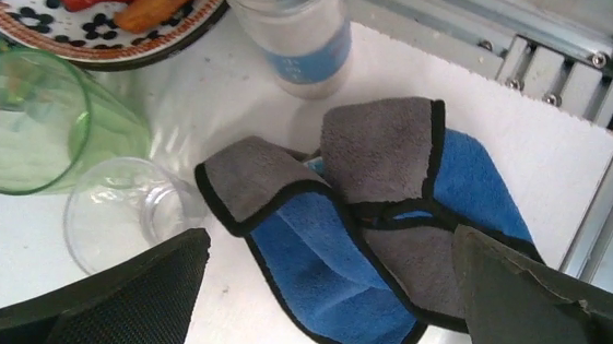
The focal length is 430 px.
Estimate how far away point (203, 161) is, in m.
0.319
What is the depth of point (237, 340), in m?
0.307
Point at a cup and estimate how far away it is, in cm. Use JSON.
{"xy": [50, 123], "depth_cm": 30.0}
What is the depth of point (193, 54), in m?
0.324
